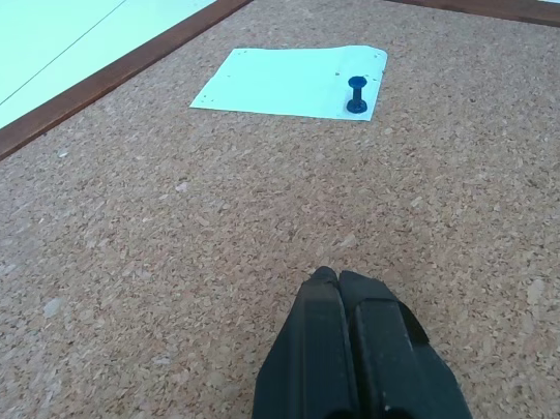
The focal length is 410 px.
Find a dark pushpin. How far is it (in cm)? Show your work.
Position in the image: (355, 95)
Edges: (357, 76), (357, 113)
Size in the image = 113 - 76 = 37 px
True size ≈ 1.3 cm
Distance from the camera = focal length · true size / size in the image = 410 · 1.3 / 37 = 14.4 cm
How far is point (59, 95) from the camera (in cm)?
18.3
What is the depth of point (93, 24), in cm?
26.4
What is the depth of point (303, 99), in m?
0.17
